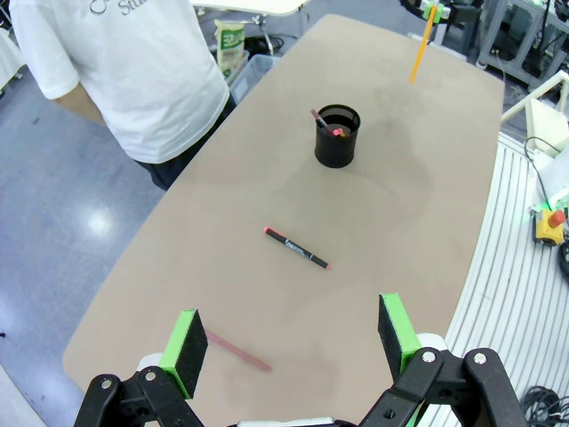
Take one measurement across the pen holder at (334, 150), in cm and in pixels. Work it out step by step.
True span ≈ 12.6 cm
Edges: (332, 167), (341, 105)
Span in pixels = √((341 - 332)² + (167 - 105)²) = 63 px
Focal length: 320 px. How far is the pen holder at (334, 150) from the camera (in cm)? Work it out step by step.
Depth = focal length · true span / span in pixels = 320 · 12.6 / 63 = 64.0 cm
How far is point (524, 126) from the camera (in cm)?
185.4
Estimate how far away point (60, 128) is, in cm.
207.9
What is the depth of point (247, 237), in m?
0.59
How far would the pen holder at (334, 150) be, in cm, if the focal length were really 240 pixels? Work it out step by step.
Depth = focal length · true span / span in pixels = 240 · 12.6 / 63 = 48.0 cm
